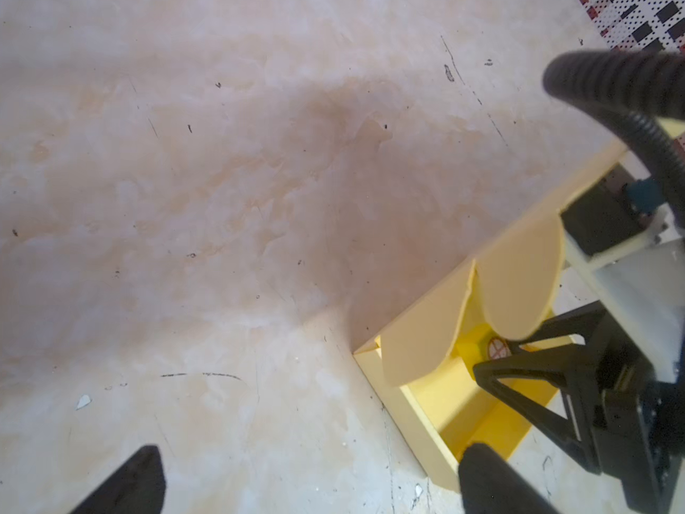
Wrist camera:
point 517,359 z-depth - 228 millimeters
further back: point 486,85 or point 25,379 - point 486,85
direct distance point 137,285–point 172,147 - 100 millimeters
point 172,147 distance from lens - 254 millimeters
